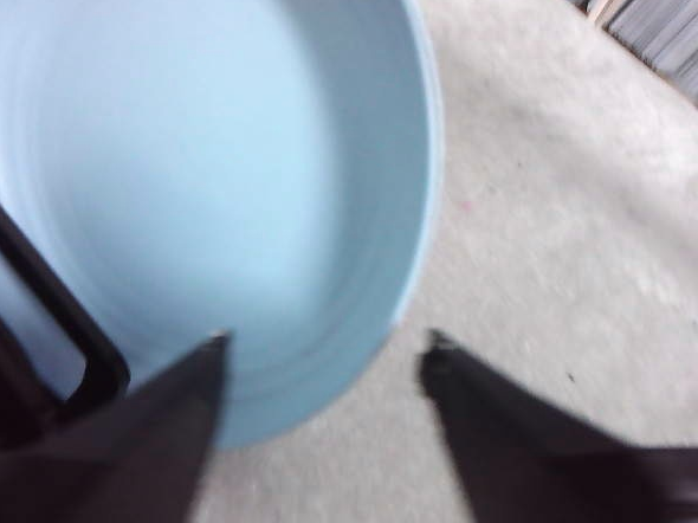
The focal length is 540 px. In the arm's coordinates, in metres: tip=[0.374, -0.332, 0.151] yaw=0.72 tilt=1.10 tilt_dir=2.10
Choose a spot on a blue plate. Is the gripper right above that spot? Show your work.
Blue plate: at (189, 157)
Going straight down, the gripper lands at: (276, 440)
Error right in the image ≈ -0.043 m
Error up in the image ≈ 0.095 m
Image right, in the arm's axes = (cos(yaw), sin(yaw)) = (cos(0.72), sin(0.72)) = (0.752, 0.659)
Image up, in the arm's axes = (-sin(yaw), cos(yaw)) = (-0.659, 0.752)
Move = error right × image right + error up × image up = -0.043 × (0.752, 0.659) + 0.095 × (-0.659, 0.752) = (-0.095, 0.043) m
Target = tip + move = (0.374, -0.332) + (-0.095, 0.043) = (0.279, -0.289) m
Length of the move = √((-0.095)² + 0.043²) = 0.104 m
Lined up (within 0.02 m)? 0.104 ≥ 0.02, so no
